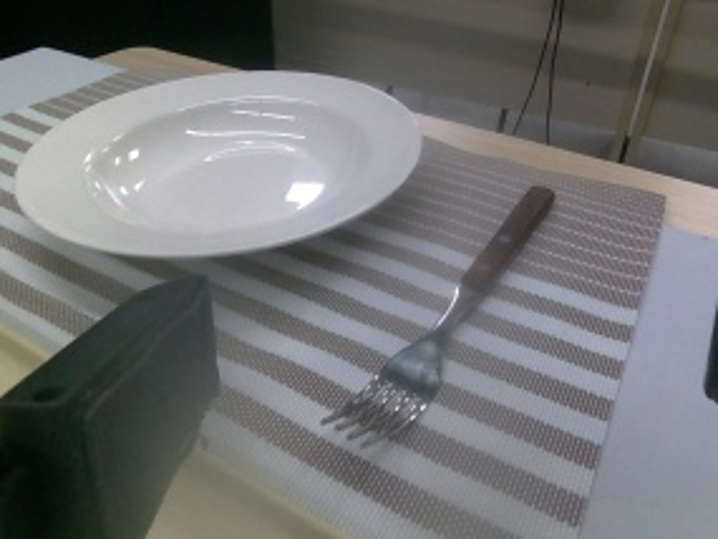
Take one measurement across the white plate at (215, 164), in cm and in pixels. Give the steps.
Actual size: about 20.1 cm
Opposite edges: (15, 183), (419, 146)
Size in pixels = sqrt((419 - 15)^2 + (183 - 146)^2) = 406 px
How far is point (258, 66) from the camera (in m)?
1.280
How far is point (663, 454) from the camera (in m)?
0.194
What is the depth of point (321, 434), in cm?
19.8
